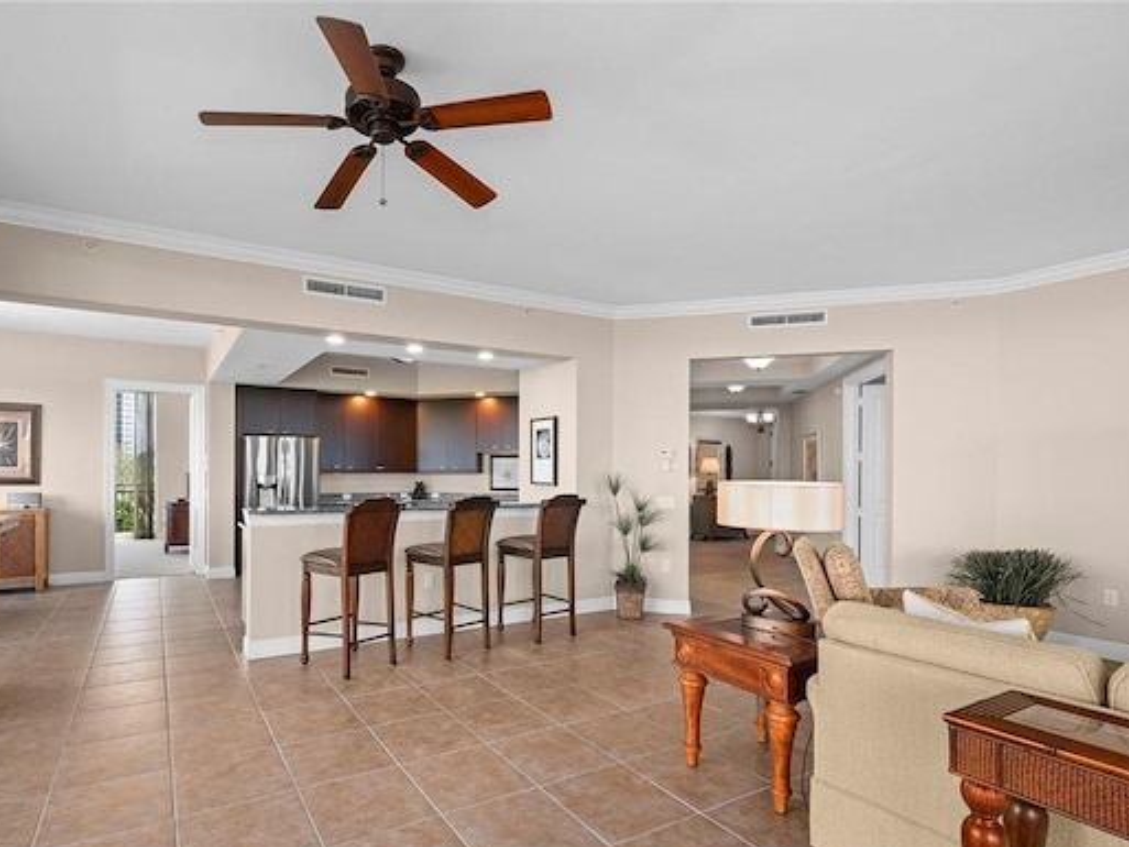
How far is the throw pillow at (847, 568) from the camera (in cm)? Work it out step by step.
Opposite edges: (831, 541), (856, 601)
Real size ≈ 28.5 cm
Size in pixels = √((856 − 831)² + (601 − 541)²) = 65 px
Focal length ≈ 620 px
Depth = focal length × real size / size in pixels = 620 × 28.5 / 65 = 271.8 cm
